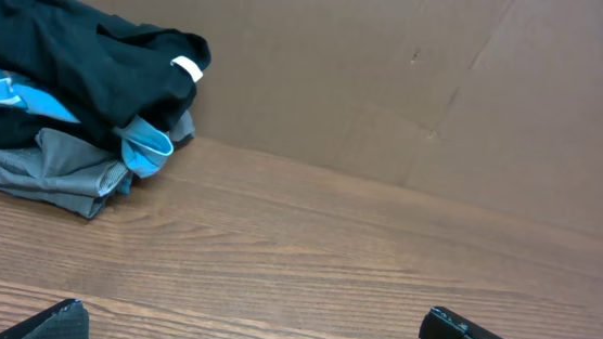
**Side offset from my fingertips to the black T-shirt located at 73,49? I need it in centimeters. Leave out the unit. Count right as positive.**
-16.1

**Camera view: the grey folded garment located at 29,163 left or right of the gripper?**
left

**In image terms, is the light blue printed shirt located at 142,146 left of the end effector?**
yes

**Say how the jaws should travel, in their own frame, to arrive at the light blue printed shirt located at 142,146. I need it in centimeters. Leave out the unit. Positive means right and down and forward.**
[-11.5, 3.9, 26.7]

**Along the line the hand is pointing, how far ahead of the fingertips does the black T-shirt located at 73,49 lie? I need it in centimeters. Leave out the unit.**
26.0

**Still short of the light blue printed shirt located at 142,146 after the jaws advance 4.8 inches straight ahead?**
yes

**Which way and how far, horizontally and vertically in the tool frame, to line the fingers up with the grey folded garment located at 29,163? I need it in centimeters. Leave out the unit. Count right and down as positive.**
[-21.6, 4.6]

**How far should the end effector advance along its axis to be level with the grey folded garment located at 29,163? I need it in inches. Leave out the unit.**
9.5

